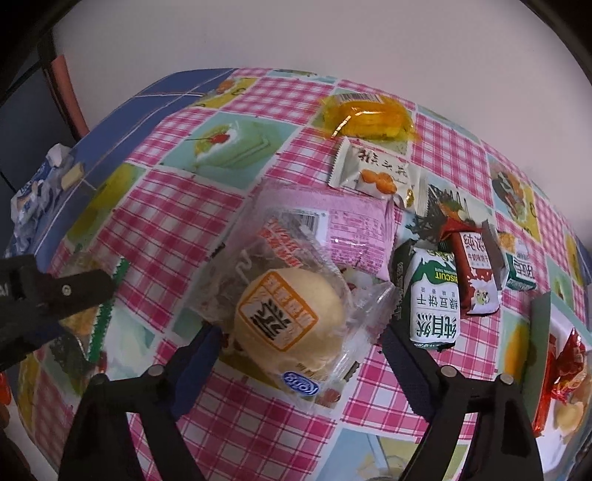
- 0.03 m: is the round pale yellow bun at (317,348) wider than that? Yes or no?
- yes
